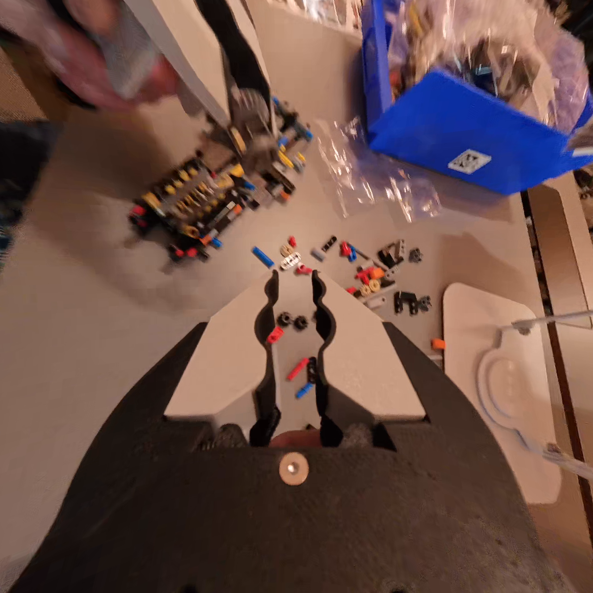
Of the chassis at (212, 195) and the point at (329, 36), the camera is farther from the point at (329, 36).
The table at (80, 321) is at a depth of 0.17 m.
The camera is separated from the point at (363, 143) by 0.31 m.
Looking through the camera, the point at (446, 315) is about 0.28 m away.
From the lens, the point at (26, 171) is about 0.23 m away.
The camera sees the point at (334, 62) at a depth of 0.33 m.
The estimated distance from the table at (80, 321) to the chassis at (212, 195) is 0.13 m.
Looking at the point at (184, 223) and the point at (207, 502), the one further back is the point at (184, 223).
